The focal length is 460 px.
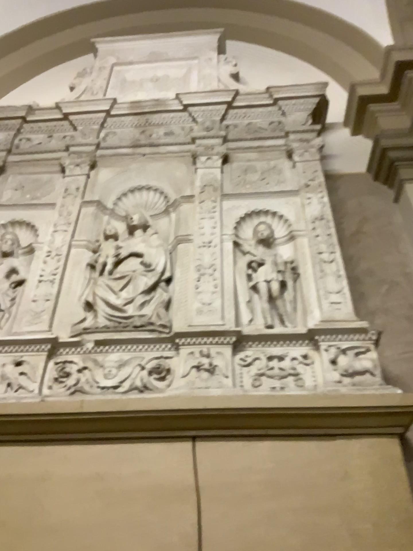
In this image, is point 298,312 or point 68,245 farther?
point 68,245

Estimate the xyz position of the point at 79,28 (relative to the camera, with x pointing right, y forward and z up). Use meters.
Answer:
(-1.09, 3.96, 2.10)

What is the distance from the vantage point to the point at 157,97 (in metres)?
3.05

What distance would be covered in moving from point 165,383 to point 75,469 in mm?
441

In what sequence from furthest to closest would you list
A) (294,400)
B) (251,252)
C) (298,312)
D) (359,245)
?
(359,245), (251,252), (298,312), (294,400)

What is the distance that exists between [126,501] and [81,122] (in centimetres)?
237

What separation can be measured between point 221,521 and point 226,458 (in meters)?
0.20

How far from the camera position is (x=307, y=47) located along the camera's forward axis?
11.9ft

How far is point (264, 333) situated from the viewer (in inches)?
77.5

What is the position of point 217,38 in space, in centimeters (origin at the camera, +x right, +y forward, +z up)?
(8, 356, 180)

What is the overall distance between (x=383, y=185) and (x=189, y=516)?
2.10 metres

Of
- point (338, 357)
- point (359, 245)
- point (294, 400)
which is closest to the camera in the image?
point (294, 400)

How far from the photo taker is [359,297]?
7.48 ft

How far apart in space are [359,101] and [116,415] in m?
2.45

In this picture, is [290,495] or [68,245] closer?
[290,495]

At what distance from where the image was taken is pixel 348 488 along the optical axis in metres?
1.53

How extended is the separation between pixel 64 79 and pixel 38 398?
262 centimetres

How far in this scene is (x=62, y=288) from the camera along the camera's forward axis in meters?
2.23

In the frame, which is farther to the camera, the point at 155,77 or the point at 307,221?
the point at 155,77

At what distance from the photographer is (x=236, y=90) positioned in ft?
9.97

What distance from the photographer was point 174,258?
7.62 ft

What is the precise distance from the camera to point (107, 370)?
1.90 meters

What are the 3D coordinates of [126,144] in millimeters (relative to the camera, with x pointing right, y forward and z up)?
(-505, 2916, 815)
